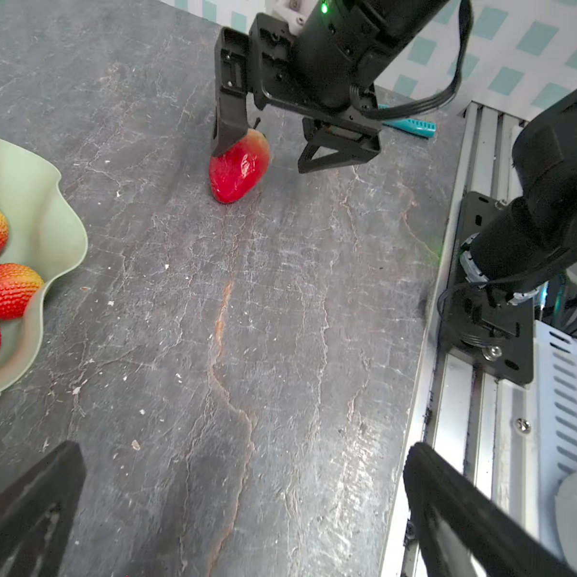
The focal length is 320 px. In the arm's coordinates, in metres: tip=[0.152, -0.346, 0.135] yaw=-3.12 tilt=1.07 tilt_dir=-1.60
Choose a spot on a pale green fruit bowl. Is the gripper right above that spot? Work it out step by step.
Pale green fruit bowl: pixel (42, 225)
Where the gripper would land: (218, 492)
Gap right in the image ≈ -0.135 m
Gap up in the image ≈ 0.153 m
Image right, in the arm's axes = (cos(yaw), sin(yaw)) = (cos(-3.12), sin(-3.12)) = (-1.000, -0.022)
Image up, in the arm's axes = (-sin(yaw), cos(yaw)) = (0.022, -1.000)
Move = gap right × image right + gap up × image up = -0.135 × (-1.000, -0.022) + 0.153 × (0.022, -1.000) = (0.138, -0.150) m
New position = tip + move = (0.152, -0.346) + (0.138, -0.150) = (0.290, -0.496) m
Length of the move = √(0.138² + (-0.150)²) = 0.204 m
Lined up (within 0.02 m)? 0.204 ≥ 0.02, so no
